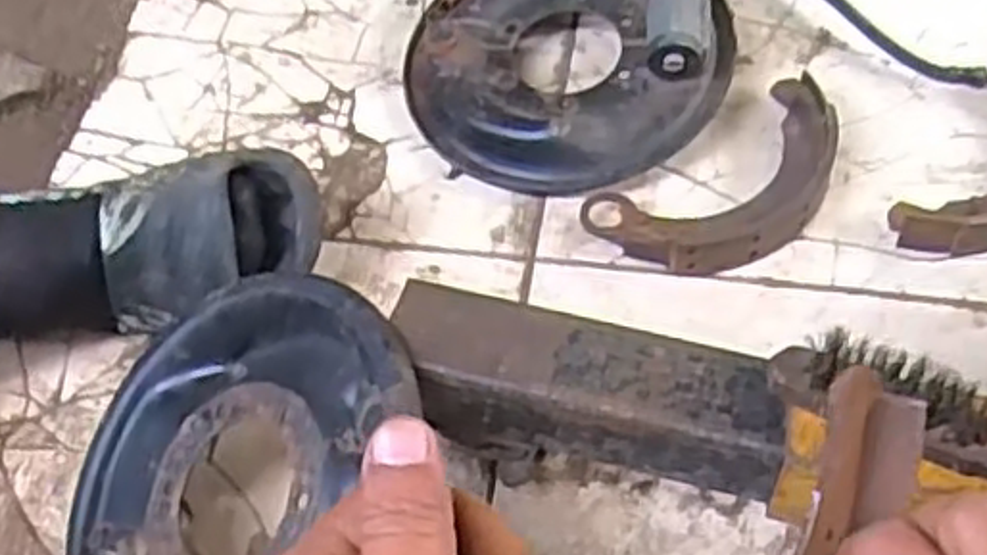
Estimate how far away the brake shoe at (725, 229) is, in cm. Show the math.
Edges: (592, 236), (824, 95)
True size across the view: about 21.2 cm
Size in the image = sqrt((824 - 592)^2 + (236 - 95)^2) = 271 px
Focal length: about 1150 px
Depth = focal length * true size / size in the image = 1150 * 21.2 / 271 = 90.0 cm
